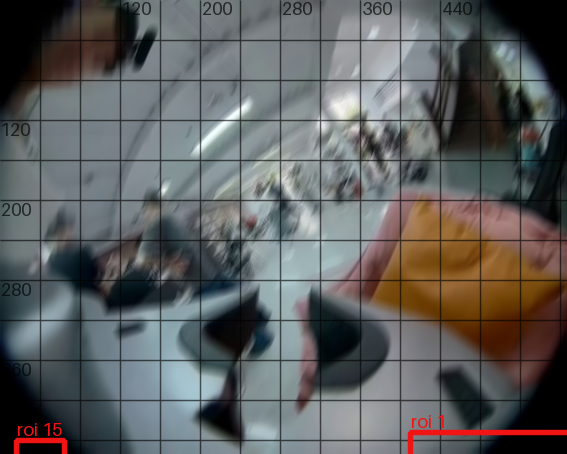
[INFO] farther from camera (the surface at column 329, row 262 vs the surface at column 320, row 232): the surface at column 320, row 232
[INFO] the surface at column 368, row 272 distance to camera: 0.5m
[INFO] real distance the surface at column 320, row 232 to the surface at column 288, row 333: 2.0m
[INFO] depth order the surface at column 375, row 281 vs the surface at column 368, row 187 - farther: the surface at column 368, row 187
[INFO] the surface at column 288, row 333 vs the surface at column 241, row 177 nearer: the surface at column 288, row 333
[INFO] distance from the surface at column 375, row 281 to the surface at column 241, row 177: 5.2m
